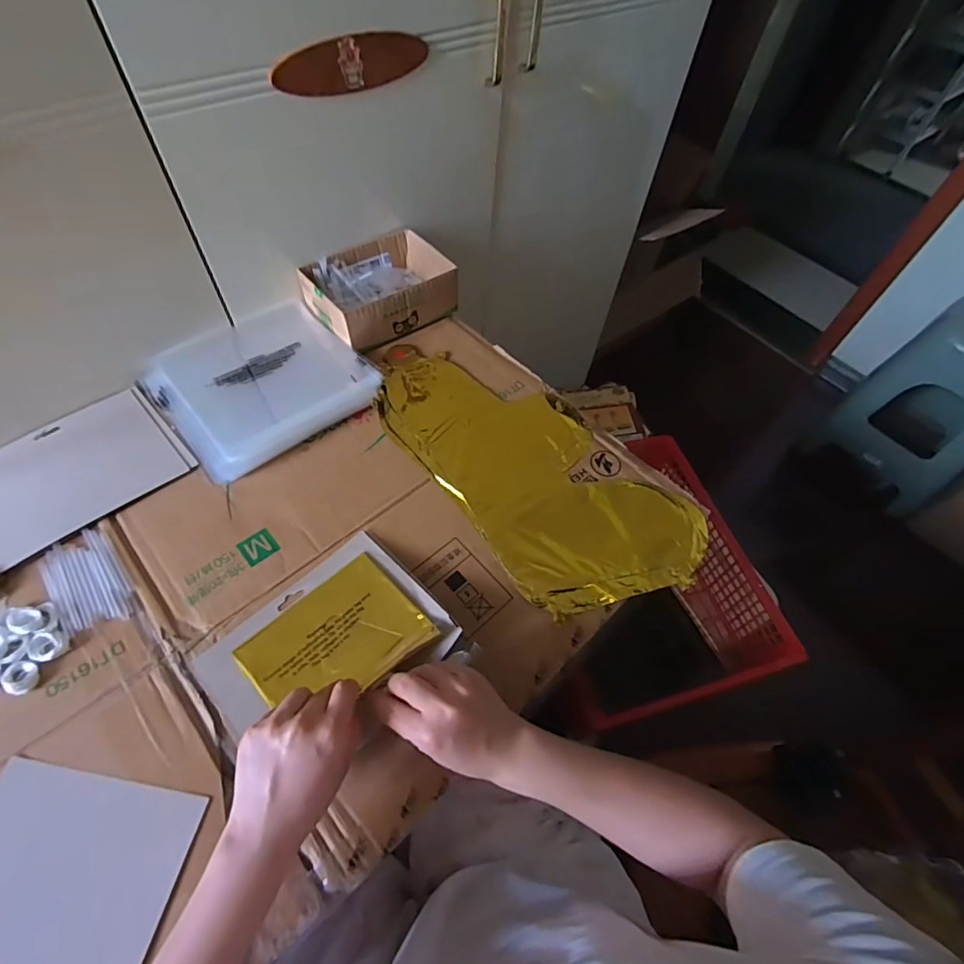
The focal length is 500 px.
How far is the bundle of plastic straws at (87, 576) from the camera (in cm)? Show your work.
Endpoints: (83, 532), (127, 619)
Physical size ≈ 9.3 cm
Size in the image = √((127 − 83)² + (619 − 532)²) = 97 px
Depth = focal length × physical size / size in the image = 500 × 9.3 / 97 = 47.9 cm
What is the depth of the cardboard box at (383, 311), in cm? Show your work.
Endpoints: (316, 318), (454, 263)
Physical size ≈ 21.0 cm
Size in the image = √((454 − 316)² + (318 − 263)²) = 149 px
Depth = focal length × physical size / size in the image = 500 × 21.0 / 149 = 70.5 cm
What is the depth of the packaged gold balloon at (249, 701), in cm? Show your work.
Endpoints: (224, 728), (419, 582)
Physical size ≈ 21.9 cm
Size in the image = √((419 − 224)² + (728 − 582)²) = 244 px
Depth = focal length × physical size / size in the image = 500 × 21.9 / 244 = 44.9 cm
